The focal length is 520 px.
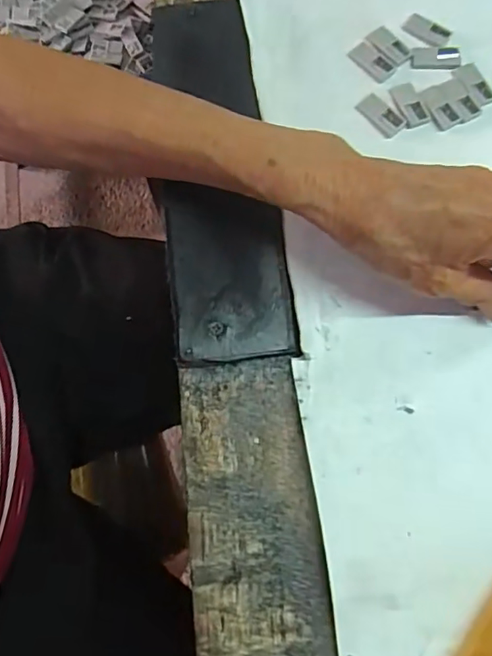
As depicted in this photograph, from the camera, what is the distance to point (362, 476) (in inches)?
9.99

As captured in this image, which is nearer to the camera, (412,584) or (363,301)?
(412,584)

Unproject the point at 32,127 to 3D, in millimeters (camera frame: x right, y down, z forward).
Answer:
(-100, -94, 230)

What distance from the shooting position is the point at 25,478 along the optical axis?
0.32 metres

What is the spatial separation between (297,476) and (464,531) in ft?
0.25

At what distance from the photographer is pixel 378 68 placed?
0.30 metres

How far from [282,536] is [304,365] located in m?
0.08

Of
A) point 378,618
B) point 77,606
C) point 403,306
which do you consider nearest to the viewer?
point 378,618

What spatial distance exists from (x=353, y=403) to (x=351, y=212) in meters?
0.10

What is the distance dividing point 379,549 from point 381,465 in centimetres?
3.4

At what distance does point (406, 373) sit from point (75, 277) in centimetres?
20.7

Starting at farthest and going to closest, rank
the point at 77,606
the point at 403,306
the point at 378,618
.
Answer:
the point at 77,606 > the point at 403,306 > the point at 378,618

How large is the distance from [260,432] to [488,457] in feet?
0.35

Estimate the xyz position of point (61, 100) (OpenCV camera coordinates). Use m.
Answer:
(-0.084, -0.103, 0.223)

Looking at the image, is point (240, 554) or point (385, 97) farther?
point (385, 97)

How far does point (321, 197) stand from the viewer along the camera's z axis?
0.21 meters

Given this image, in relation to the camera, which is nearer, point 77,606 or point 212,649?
point 212,649

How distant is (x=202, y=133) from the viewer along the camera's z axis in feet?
0.72

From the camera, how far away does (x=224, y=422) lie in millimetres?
263

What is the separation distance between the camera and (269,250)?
0.27 metres

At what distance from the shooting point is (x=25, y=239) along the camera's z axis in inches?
14.24

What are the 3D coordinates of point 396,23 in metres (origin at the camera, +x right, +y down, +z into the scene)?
(0.093, -0.188, 0.304)

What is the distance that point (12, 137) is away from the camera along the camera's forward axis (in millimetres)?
238
